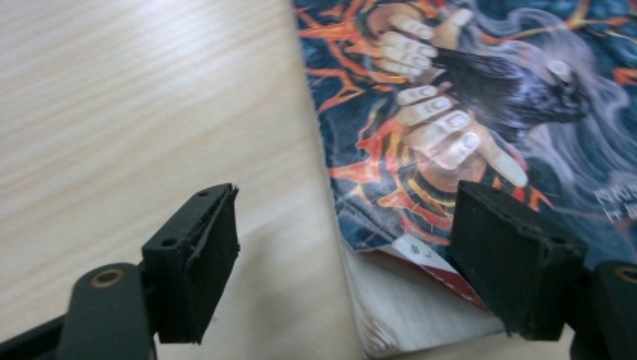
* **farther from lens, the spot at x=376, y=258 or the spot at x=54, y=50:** the spot at x=54, y=50
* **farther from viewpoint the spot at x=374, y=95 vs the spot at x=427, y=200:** the spot at x=374, y=95
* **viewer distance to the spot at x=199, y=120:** 14.1 centimetres
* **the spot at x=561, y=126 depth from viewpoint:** 12.7 centimetres
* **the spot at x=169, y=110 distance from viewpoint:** 14.4 centimetres
